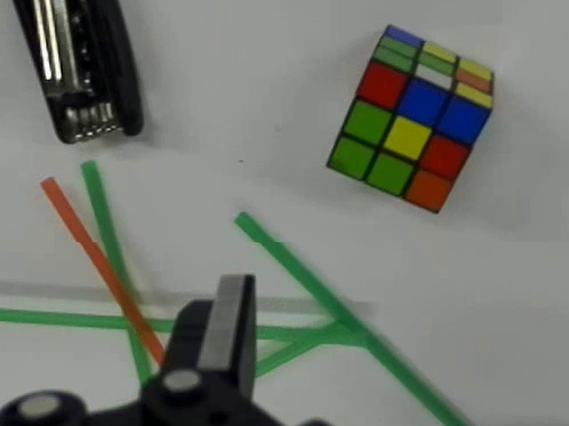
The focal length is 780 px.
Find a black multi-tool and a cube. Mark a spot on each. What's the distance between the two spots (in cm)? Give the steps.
Black multi-tool: at (77, 45), depth ≈ 36.6 cm
Cube: at (409, 123), depth ≈ 32.3 cm
Gap in the image plane ≈ 15.6 cm
Depth gap = 36.6 − 32.3 = 4.3 cm
Distance = √(gap in the image plane² + depth gap²) = √(15.6² + 4.3²) = 16.2 cm
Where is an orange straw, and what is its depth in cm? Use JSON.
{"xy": [99, 260], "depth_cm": 43.9}
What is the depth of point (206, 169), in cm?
41.4
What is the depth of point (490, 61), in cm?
35.5
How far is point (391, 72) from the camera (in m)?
0.314
